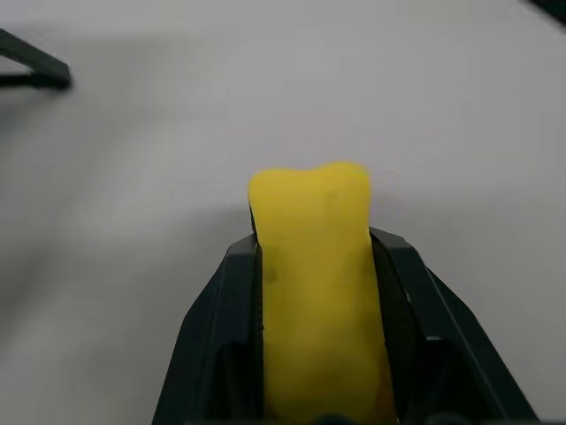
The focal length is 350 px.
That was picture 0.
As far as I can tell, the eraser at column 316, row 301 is 8.2cm from the camera.
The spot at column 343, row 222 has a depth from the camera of 9.3cm.
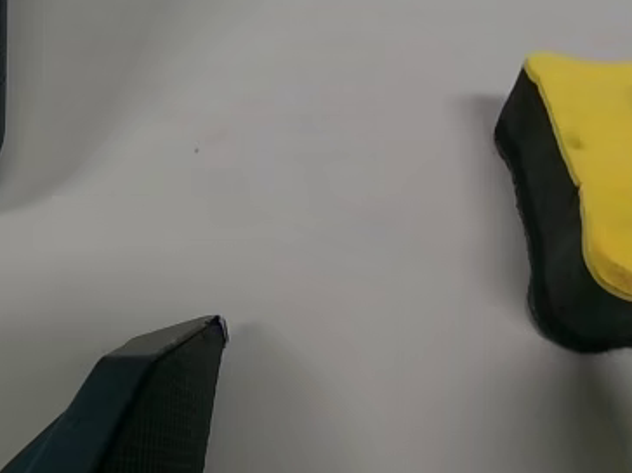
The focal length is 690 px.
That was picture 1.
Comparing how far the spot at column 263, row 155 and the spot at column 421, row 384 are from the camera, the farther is the spot at column 263, row 155.
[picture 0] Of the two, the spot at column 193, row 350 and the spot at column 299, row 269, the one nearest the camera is the spot at column 193, row 350.
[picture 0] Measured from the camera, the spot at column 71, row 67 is 16.9cm away.
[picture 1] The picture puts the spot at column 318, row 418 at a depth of 10.1cm.
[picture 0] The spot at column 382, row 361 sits 7.6cm from the camera.
